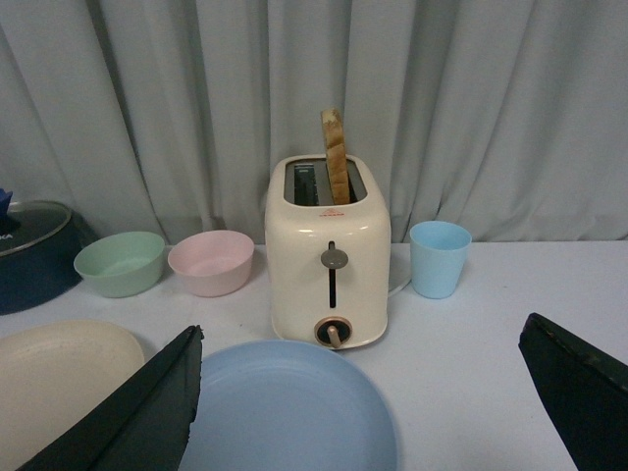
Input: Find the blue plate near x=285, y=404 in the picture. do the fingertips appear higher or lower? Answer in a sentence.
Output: In the picture, the fingertips appear higher than the blue plate near x=285, y=404.
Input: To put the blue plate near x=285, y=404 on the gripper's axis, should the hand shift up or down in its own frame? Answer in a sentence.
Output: In the gripper's frame, pointing straight at the blue plate near x=285, y=404 requires the gripper to move down.
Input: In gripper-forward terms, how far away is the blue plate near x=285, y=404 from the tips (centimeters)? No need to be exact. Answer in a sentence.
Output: Along the gripper's pointing direction, the blue plate near x=285, y=404 lies ahead of the fingertips by 17 centimeters.
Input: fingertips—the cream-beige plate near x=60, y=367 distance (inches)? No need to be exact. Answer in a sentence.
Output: The separation between the fingertips and the cream-beige plate near x=60, y=367 measures 17 inches.
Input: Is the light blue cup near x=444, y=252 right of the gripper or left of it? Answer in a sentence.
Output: In the photo, the light blue cup near x=444, y=252 is found to the right of the gripper.
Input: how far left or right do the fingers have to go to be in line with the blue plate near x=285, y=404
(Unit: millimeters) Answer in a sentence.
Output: Centering the tool tip on the blue plate near x=285, y=404 calls for a sideways translation of 37 millimeters left.
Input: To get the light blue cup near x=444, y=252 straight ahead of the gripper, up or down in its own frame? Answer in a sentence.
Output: In gripper coordinates, pointing straight at the light blue cup near x=444, y=252 requires the gripper to move down.
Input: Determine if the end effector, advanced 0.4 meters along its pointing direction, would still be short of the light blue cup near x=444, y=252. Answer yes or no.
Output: No.
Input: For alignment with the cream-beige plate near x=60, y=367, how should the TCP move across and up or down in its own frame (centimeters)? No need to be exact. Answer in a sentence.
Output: To center the cream-beige plate near x=60, y=367 on the tool axis, the gripper moves 28 centimeters left and 26 centimeters down.
